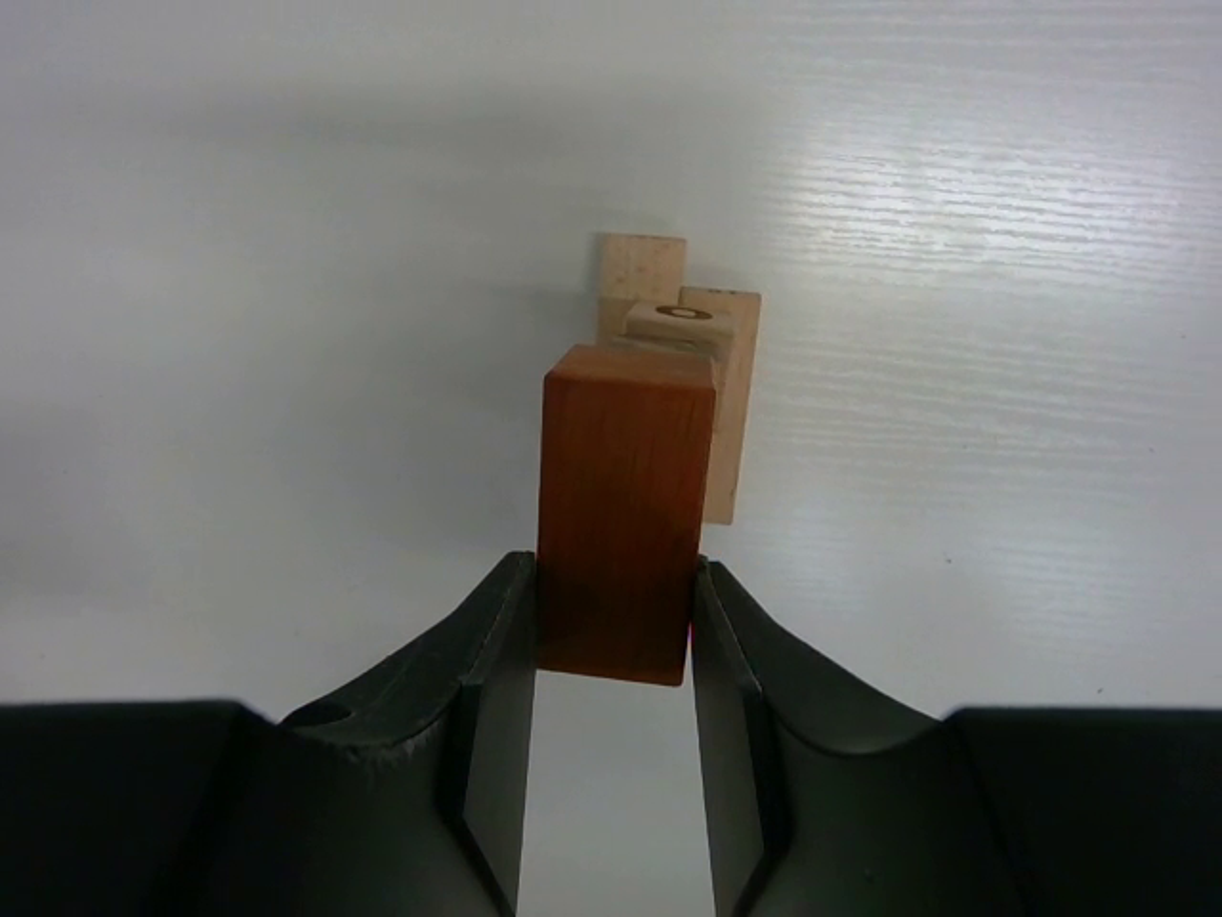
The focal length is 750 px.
[INFO] grip width for the reddish-brown block: 29 millimetres
[INFO] viewer distance to the reddish-brown block: 129 millimetres
[INFO] the reddish-brown block maximum length: 63 millimetres
